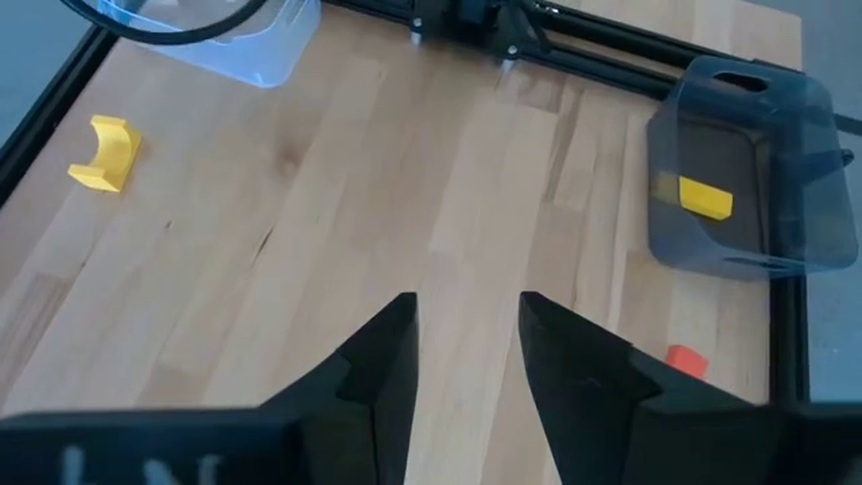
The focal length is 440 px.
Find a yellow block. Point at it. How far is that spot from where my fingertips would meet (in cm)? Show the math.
Where the fingertips would meet: pixel (474, 315), depth ≈ 10.9 cm
Yellow block: pixel (107, 151), depth ≈ 39.8 cm
Forward = object depth - fingertip depth = 39.8 - 10.9 = 28.9 cm
Right of the fingertips ≈ -31.2 cm
Down from the fingertips ≈ -10.2 cm
Straight-line distance = √(forward² + right² + down²) = √(28.9² + (-31.2)² + (-10.2)²) = 43.7 cm
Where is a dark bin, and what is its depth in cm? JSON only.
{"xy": [754, 162], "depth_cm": 47.3}
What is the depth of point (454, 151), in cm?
44.8
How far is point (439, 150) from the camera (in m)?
0.447
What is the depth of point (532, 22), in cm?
48.6
